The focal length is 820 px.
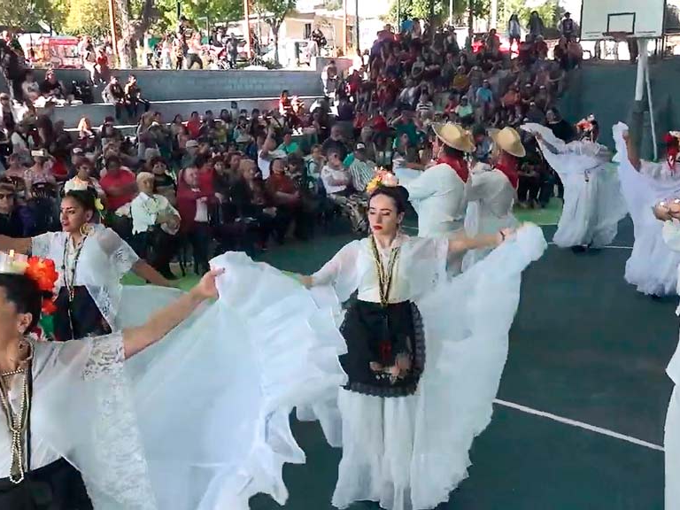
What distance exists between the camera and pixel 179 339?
3412 millimetres

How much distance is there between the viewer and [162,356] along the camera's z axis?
3.37 meters

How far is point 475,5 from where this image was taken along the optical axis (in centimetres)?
4264

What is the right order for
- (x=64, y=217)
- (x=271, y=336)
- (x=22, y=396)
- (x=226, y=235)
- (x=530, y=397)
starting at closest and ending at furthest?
(x=22, y=396)
(x=271, y=336)
(x=64, y=217)
(x=530, y=397)
(x=226, y=235)

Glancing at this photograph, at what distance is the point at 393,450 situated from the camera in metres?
4.14

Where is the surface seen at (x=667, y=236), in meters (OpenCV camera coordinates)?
(1.64, -0.09, 4.11)

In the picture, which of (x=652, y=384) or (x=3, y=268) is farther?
(x=652, y=384)

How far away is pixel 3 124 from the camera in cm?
1412

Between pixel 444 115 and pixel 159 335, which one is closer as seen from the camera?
pixel 159 335

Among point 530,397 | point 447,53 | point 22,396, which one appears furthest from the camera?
point 447,53

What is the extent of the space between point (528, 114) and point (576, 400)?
12022 millimetres

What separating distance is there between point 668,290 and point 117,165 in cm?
631

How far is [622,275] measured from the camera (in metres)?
8.97

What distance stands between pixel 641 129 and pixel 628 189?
5.97m

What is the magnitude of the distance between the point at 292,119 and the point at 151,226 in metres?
8.97

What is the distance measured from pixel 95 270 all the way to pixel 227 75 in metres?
19.2

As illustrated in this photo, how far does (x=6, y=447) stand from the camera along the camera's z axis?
251 cm

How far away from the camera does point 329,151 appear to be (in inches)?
486

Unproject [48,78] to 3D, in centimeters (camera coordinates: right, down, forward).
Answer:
(-625, -379, 1768)

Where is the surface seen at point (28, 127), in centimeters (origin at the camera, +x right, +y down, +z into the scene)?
(-517, -212, 1371)

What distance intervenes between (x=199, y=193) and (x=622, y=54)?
18088 mm

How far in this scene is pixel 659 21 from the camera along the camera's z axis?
15.3 m

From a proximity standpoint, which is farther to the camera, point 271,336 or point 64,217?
point 64,217
